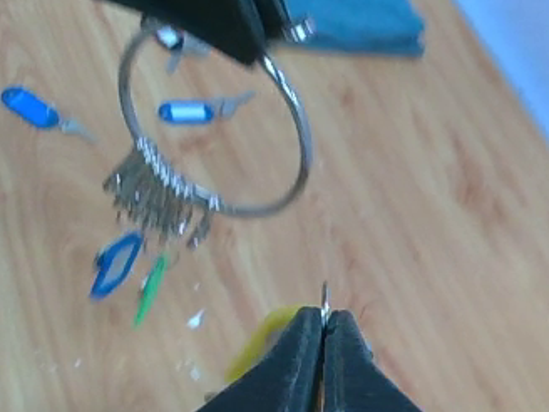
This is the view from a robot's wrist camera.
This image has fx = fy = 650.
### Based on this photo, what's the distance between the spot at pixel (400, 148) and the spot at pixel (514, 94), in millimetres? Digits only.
215

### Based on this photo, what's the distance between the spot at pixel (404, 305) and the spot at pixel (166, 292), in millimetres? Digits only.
202

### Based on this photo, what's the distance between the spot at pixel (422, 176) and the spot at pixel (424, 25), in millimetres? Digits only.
190

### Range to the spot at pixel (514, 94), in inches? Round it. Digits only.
31

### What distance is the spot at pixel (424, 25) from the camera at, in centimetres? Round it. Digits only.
73

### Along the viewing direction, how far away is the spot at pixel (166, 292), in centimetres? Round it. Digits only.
50

